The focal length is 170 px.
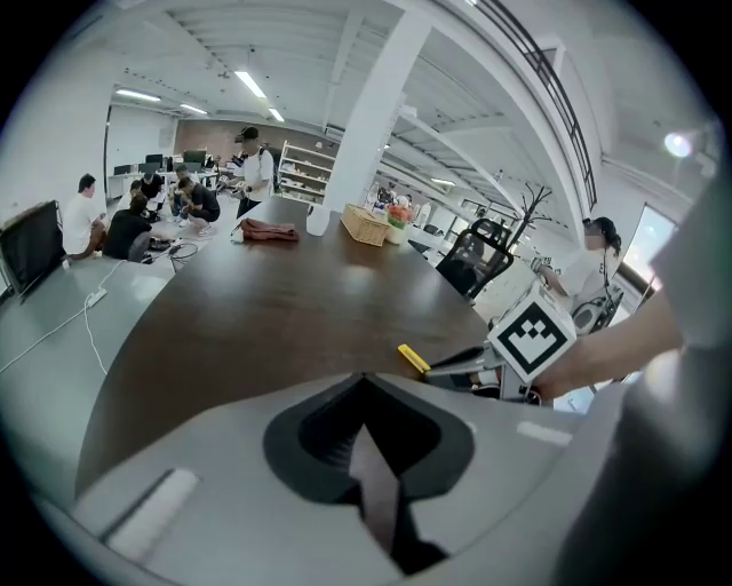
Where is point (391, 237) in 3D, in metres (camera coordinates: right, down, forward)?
(0.135, -0.261, 0.781)

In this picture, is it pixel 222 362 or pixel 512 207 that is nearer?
pixel 222 362

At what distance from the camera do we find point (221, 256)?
0.957 ft

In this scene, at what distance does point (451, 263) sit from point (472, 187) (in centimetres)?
136.8

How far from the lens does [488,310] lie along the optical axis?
3103mm

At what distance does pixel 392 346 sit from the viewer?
27.1 cm

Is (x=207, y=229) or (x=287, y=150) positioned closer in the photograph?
(x=207, y=229)

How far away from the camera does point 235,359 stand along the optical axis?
16.4cm

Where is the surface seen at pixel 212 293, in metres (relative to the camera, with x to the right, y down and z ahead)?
(-0.234, 0.001, 0.218)

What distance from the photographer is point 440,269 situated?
132.6 cm

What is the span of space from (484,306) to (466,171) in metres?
2.85

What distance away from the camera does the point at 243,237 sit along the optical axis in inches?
14.67

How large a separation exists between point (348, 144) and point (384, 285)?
3.130 ft

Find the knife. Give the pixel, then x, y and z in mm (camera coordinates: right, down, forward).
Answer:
(413, 358), at (78, 103, 253)

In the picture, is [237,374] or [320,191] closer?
[237,374]

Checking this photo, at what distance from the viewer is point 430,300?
45.1 centimetres

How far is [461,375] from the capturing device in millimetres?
185

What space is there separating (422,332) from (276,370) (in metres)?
0.26
